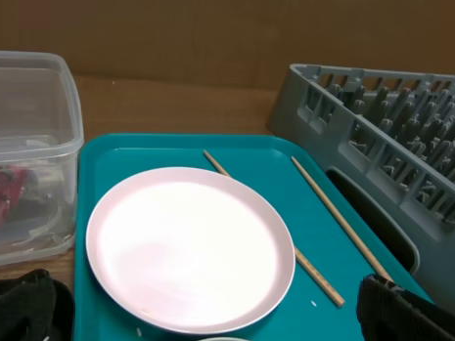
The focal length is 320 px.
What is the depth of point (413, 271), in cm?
31.3
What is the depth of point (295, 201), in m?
0.38
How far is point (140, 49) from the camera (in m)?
0.55
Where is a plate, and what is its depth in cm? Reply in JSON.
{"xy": [192, 256], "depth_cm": 28.6}
